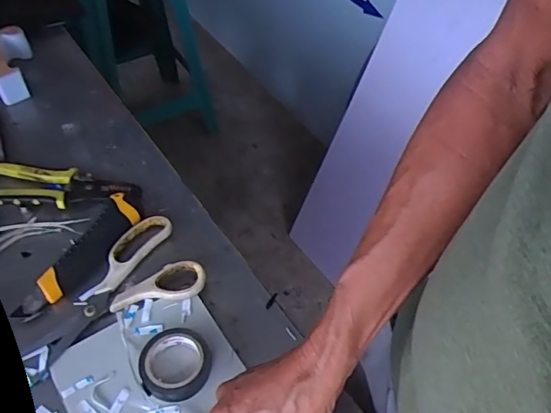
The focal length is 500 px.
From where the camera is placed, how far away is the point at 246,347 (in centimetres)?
46.5

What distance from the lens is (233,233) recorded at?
4.888ft

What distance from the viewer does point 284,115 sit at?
1.751m

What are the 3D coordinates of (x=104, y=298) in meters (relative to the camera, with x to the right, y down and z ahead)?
(-0.162, 0.087, 0.483)

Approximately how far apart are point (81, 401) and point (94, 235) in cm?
16.4

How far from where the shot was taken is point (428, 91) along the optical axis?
108.3 centimetres

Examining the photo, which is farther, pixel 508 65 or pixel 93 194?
pixel 93 194

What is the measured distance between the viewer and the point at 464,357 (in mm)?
250

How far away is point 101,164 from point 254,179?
1029mm

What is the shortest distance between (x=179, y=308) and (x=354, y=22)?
1.454 meters

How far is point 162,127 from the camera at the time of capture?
1593 mm

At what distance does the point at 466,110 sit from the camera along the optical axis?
12.86 inches

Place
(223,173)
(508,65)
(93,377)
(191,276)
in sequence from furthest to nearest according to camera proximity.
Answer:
(223,173), (191,276), (93,377), (508,65)

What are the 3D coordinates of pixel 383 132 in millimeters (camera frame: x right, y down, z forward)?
(249, -170, 1145)

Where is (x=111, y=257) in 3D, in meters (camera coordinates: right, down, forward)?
(-0.163, 0.051, 0.508)

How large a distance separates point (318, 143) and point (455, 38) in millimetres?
744

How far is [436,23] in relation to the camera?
983 mm

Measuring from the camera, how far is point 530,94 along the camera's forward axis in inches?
12.70

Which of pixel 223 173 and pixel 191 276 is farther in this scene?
pixel 223 173

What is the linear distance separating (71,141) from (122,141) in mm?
60

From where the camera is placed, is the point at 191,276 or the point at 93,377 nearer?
the point at 93,377

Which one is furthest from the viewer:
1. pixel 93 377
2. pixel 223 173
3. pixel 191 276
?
pixel 223 173

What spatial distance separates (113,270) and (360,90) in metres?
0.783
